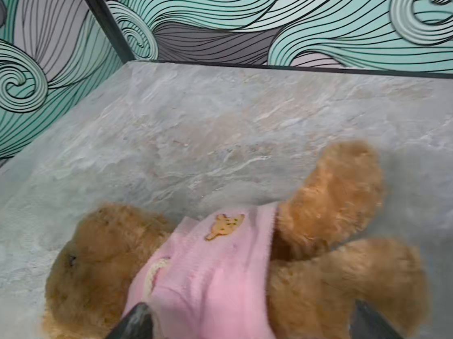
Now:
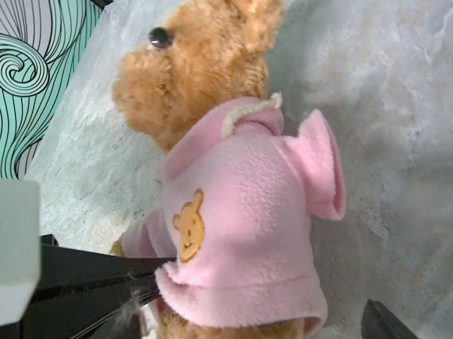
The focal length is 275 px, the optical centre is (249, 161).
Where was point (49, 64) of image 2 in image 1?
[51, 89]
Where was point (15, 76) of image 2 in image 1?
[10, 89]
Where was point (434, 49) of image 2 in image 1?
[440, 237]
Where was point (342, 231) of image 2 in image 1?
out of view
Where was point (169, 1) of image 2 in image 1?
[201, 89]
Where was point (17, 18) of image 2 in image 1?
[40, 40]
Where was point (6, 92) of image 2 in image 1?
out of view
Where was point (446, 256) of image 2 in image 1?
out of view
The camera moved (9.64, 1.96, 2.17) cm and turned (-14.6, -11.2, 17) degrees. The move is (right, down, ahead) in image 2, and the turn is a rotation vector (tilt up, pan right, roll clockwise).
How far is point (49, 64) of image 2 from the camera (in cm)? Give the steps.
Same point in image 1: (51, 89)
Lens distortion: small, but non-square pixels can throw off triangulation
Depth by eye: about 67.3 cm
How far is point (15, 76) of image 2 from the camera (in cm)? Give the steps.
Same point in image 1: (10, 89)
Lens distortion: small, but non-square pixels can throw off triangulation
Depth by eye: about 62.7 cm
